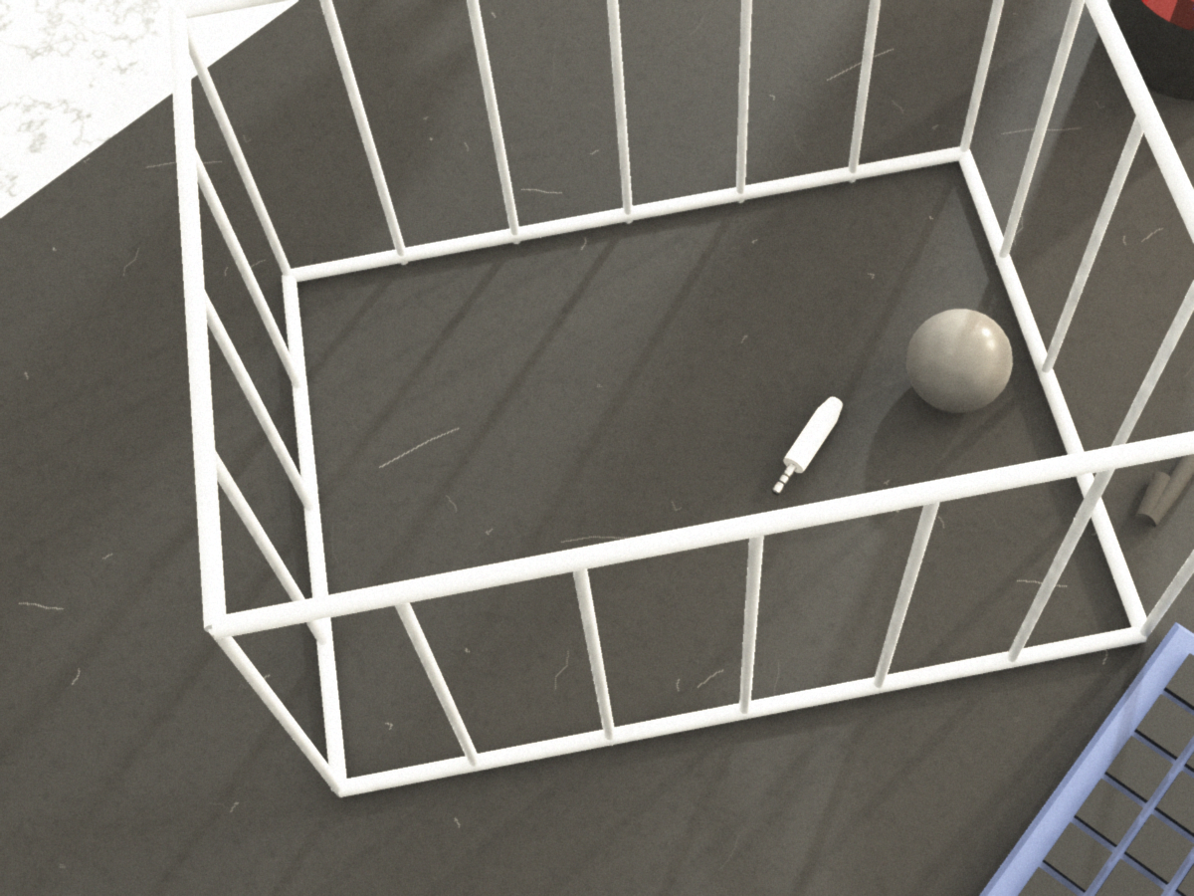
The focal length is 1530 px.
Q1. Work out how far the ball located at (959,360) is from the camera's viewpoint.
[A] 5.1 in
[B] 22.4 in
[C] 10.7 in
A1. B

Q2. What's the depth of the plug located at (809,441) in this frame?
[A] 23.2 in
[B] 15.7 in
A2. A

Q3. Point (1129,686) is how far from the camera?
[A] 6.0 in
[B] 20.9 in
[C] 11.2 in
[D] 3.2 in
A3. B

